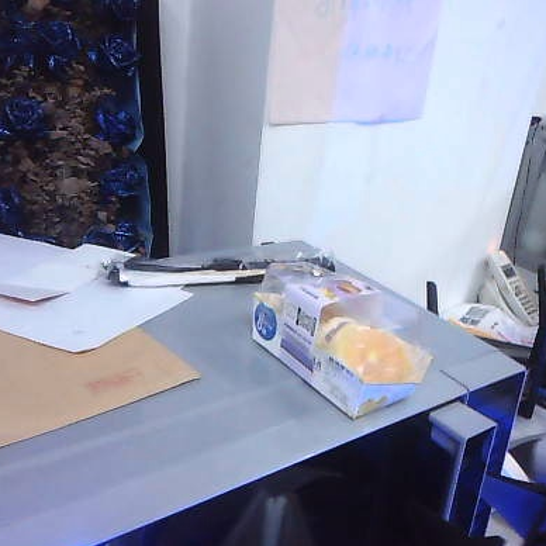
how far is the brown envelope at pixel (17, 380) off the gripper centerline, left or right?

The lateral shift required before the jaws line up with the brown envelope at pixel (17, 380) is 19.5 cm left.

How far ahead along the tool axis is the brown envelope at pixel (17, 380) from the TCP?

Along the tool axis, the brown envelope at pixel (17, 380) sits beyond the tool tip by 24.8 cm.

